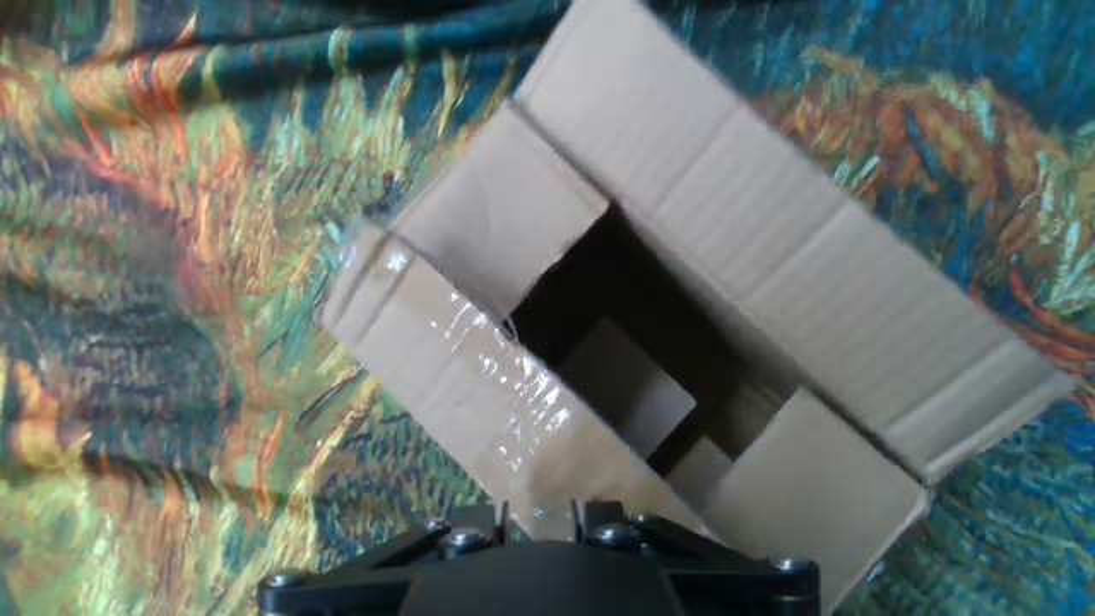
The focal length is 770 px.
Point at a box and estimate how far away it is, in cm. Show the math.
Position in the image: (628, 216)
Edges: (460, 159), (893, 537)
Span in pixels = √((893 - 460)² + (537 - 159)²) = 575 px
True span ≈ 20.2 cm
Distance = focal length × true span / span in pixels = 770 × 20.2 / 575 = 27.1 cm
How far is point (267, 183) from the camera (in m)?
0.442
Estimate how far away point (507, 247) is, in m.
0.285
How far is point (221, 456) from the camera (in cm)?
42.5
